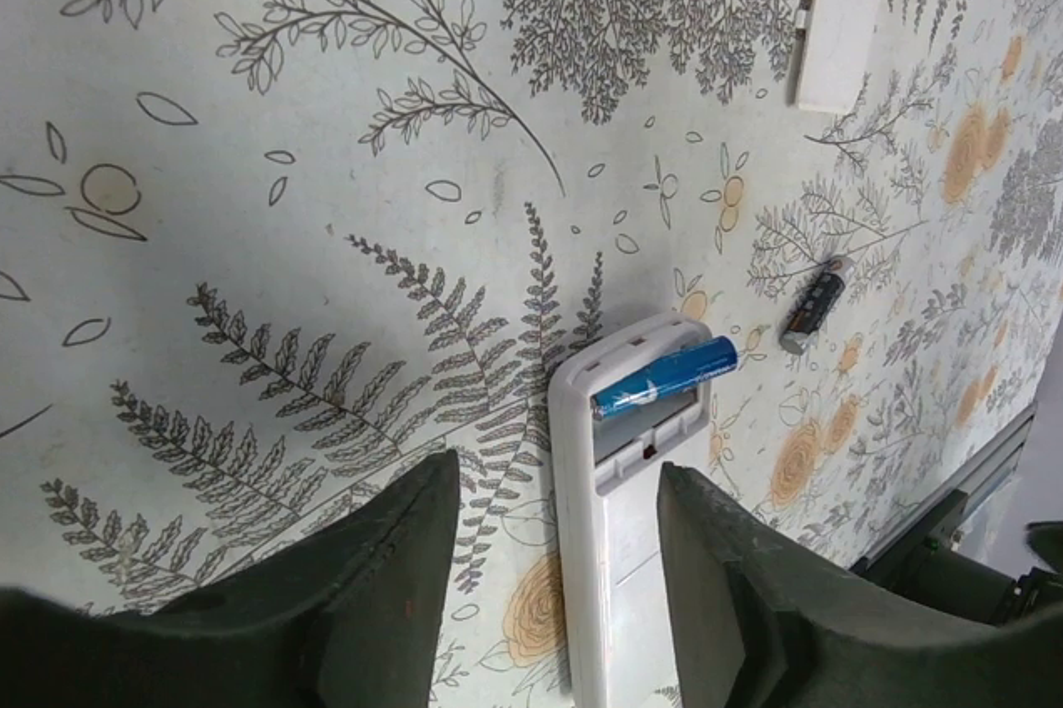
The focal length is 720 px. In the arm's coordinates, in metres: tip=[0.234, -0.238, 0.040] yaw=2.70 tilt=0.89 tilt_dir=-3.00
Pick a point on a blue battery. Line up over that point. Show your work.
Blue battery: pixel (696, 364)
Where the gripper would land: (468, 433)
Error right in the picture ≈ 0.059 m
Error up in the picture ≈ 0.006 m
Picture right, in the arm's axes = (cos(yaw), sin(yaw)) = (cos(2.70), sin(2.70)) = (-0.904, 0.427)
Picture up, in the arm's axes = (-sin(yaw), cos(yaw)) = (-0.427, -0.904)
Move = error right × picture right + error up × picture up = 0.059 × (-0.904, 0.427) + 0.006 × (-0.427, -0.904) = (-0.056, 0.020) m
Goal = tip + move = (0.234, -0.238) + (-0.056, 0.020) = (0.178, -0.218) m
Distance to move = √((-0.056)² + 0.020²) = 0.059 m
Lined up before the move (within 0.02 m)? 0.059 ≥ 0.02, so no
